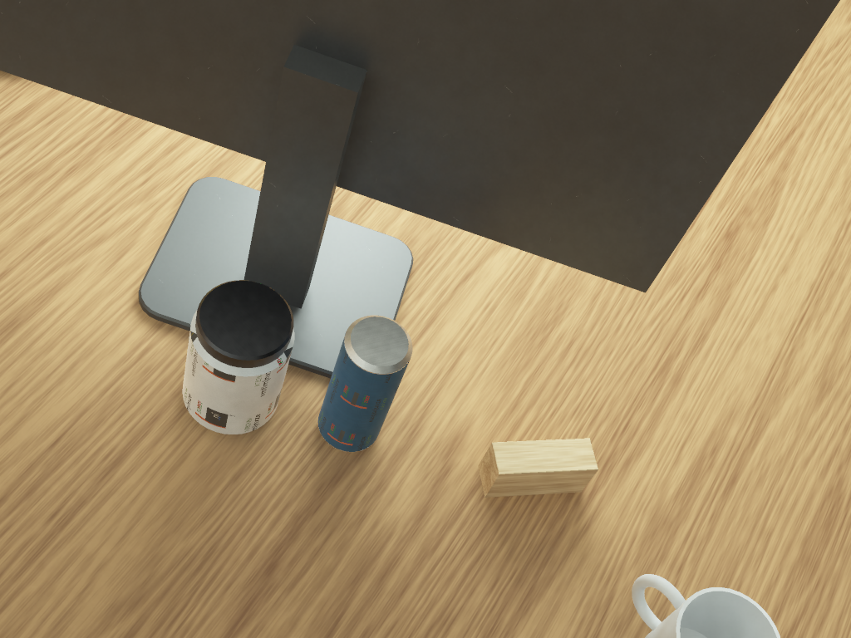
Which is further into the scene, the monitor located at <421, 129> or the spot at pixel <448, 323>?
the spot at pixel <448, 323>
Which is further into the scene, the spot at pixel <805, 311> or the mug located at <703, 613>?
the spot at pixel <805, 311>
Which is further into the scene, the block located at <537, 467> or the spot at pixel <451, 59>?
the block located at <537, 467>
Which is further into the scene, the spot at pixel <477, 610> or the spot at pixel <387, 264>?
the spot at pixel <387, 264>
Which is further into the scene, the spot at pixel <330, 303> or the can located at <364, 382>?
the spot at pixel <330, 303>
